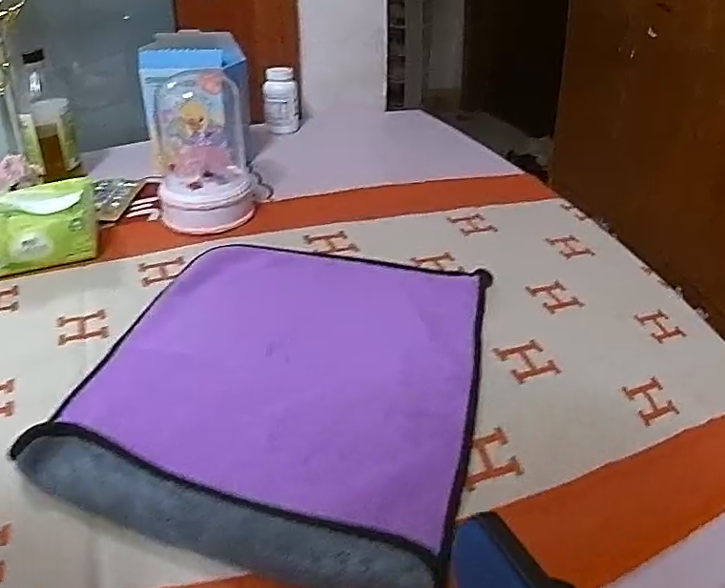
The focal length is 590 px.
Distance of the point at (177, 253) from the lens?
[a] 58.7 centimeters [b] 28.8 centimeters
[a]

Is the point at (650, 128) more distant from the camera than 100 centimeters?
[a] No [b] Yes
[b]

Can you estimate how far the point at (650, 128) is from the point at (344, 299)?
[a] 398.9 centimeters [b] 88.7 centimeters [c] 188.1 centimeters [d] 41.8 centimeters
[c]

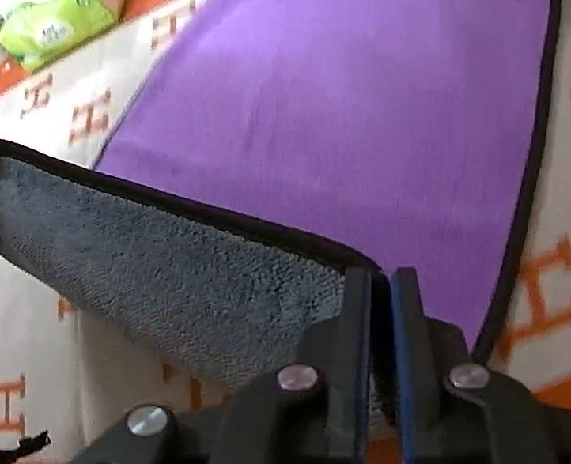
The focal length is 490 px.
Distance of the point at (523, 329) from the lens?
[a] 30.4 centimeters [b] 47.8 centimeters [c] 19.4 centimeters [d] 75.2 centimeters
[c]

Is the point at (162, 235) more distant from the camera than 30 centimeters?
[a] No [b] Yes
[a]

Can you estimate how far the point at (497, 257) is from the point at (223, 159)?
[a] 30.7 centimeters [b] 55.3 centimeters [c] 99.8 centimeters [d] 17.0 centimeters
[d]

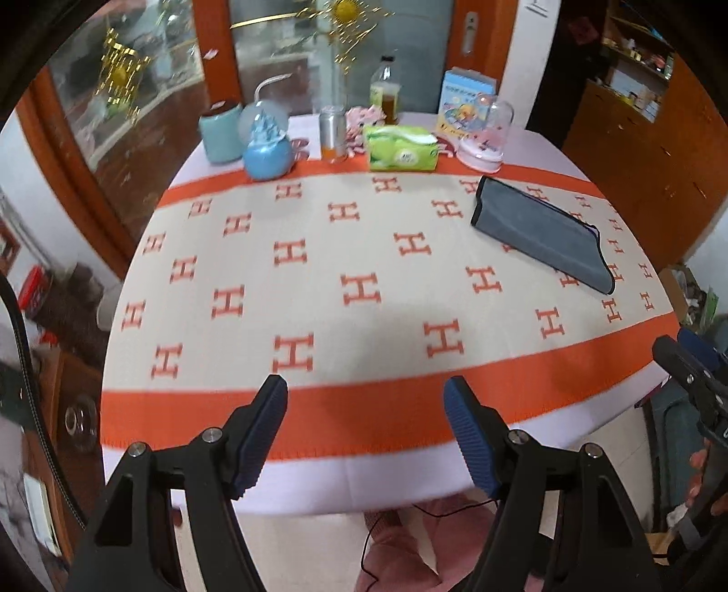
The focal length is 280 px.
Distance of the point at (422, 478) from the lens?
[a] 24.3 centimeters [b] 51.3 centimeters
[a]

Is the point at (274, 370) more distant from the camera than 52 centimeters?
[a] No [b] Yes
[a]

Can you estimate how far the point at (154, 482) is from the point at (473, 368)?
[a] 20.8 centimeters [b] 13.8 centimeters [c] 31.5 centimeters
[c]

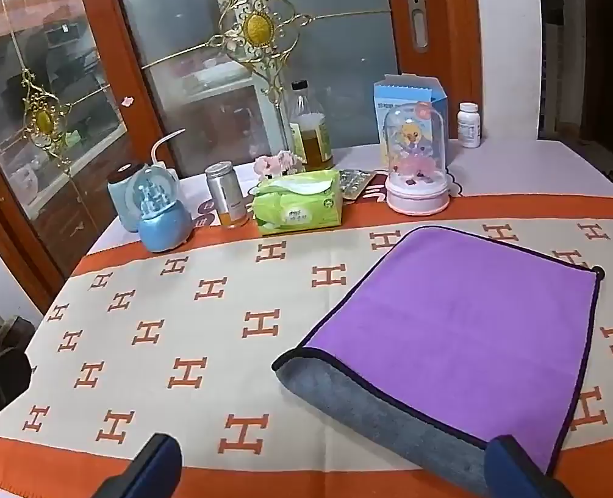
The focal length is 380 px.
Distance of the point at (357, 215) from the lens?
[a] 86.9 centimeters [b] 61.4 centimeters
[b]

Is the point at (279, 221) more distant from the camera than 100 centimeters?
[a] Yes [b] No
[b]

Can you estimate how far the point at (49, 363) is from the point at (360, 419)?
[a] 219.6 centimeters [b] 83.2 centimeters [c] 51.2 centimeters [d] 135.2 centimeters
[c]

